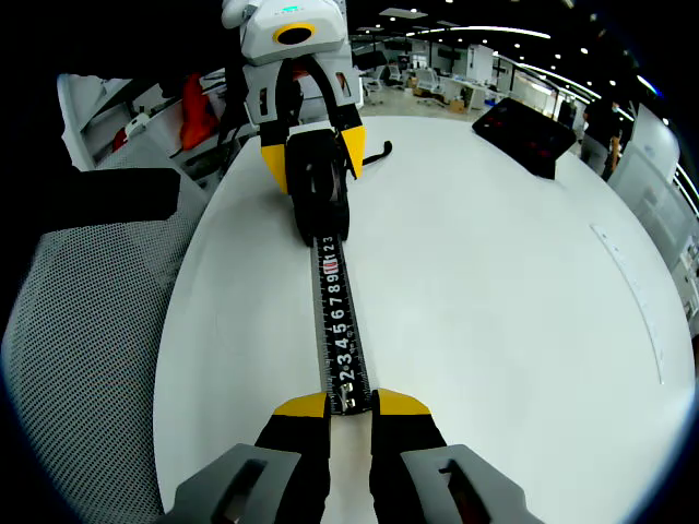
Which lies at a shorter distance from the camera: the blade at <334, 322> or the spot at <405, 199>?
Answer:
The blade at <334, 322>.
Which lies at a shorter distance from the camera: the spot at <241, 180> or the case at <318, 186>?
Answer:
The case at <318, 186>.
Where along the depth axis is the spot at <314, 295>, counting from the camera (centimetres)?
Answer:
17 cm.
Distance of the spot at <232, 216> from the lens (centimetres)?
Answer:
24 cm.
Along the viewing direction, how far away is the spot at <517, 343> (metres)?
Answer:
0.14 m.
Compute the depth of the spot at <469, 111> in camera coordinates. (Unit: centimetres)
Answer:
282 cm.
